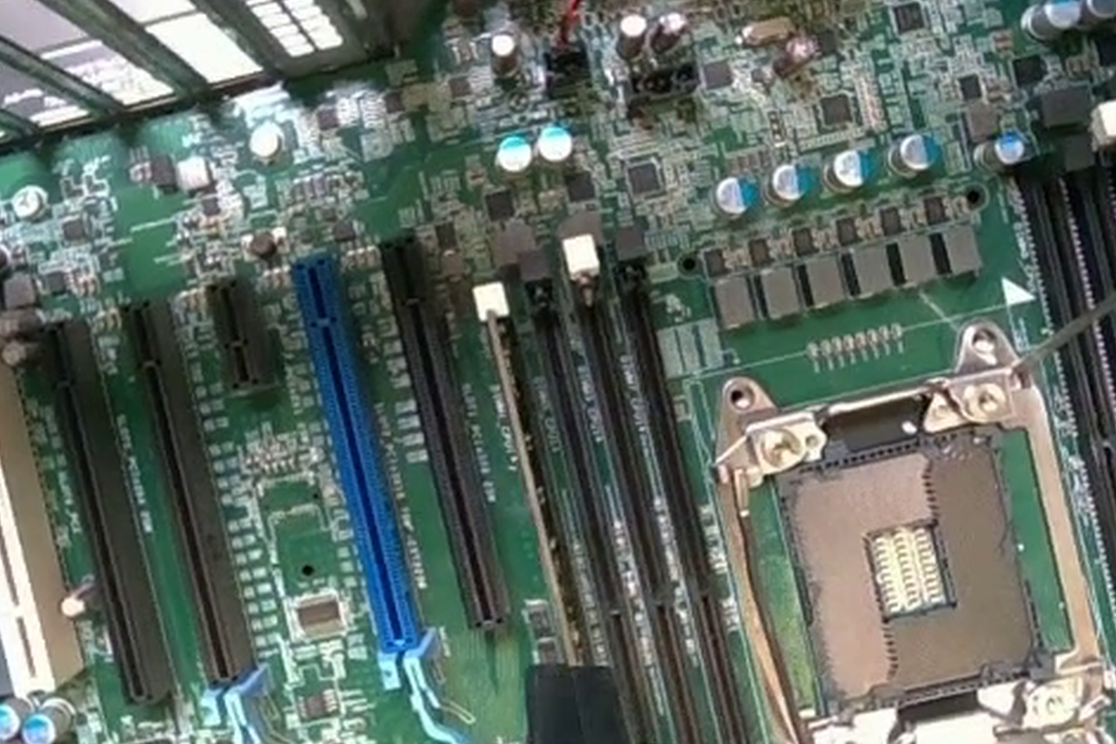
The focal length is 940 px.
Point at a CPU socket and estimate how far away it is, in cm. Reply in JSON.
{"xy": [920, 562], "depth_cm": 21.3}
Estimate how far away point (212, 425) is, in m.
0.22
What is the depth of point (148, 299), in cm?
21.1
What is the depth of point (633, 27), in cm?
20.3
